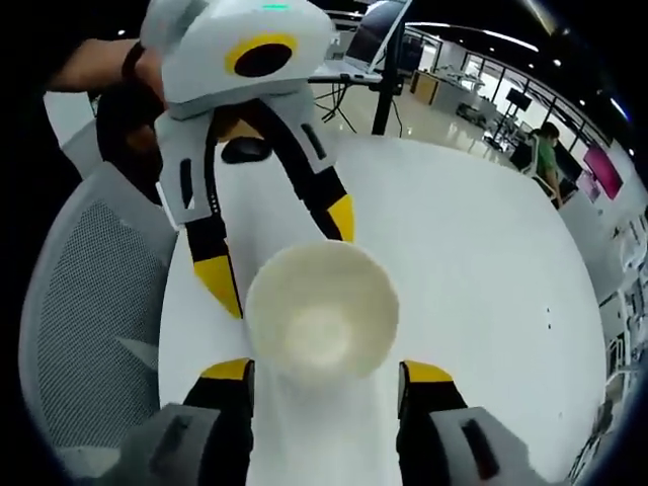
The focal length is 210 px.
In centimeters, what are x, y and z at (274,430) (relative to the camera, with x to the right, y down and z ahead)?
(-4.7, 16.2, 14.6)

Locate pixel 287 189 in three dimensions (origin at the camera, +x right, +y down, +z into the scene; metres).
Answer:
(-0.057, -0.103, 0.307)

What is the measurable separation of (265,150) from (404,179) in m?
0.257

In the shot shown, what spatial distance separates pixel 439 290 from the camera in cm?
23.6

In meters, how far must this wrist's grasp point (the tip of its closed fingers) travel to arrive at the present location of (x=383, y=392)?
0.101

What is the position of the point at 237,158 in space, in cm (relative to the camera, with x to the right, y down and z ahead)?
(-16.0, -18.2, 33.6)

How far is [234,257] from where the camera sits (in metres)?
0.241

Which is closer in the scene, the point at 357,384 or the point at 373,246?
the point at 357,384

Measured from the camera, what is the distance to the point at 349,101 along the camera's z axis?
8.164 feet

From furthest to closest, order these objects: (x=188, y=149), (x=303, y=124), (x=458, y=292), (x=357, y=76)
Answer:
(x=357, y=76) > (x=458, y=292) > (x=303, y=124) > (x=188, y=149)

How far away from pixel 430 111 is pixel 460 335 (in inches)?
166.64

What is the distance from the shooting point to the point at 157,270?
22.9 centimetres

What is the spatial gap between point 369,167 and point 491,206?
0.289m

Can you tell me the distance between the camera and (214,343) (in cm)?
18.6

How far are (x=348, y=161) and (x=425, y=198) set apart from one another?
15.4 centimetres

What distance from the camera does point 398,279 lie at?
0.789ft

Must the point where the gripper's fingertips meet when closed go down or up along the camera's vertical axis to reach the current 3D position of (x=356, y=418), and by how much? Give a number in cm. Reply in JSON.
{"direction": "down", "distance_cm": 9.8}

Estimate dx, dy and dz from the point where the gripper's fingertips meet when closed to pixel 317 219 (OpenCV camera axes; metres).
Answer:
(-0.016, -0.081, 0.013)

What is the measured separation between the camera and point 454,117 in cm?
299.5

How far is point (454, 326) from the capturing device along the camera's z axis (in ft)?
0.695

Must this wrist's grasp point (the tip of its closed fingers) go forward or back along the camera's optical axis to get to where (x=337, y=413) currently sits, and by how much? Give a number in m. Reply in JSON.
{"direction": "forward", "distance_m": 0.033}

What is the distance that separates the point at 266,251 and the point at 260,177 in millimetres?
149

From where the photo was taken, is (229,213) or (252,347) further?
(229,213)

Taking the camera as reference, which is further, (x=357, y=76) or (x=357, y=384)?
(x=357, y=76)

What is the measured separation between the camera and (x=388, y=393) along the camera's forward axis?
173 mm

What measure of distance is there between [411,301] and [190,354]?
0.827 ft

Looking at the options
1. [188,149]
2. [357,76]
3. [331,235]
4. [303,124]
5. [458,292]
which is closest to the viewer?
[188,149]
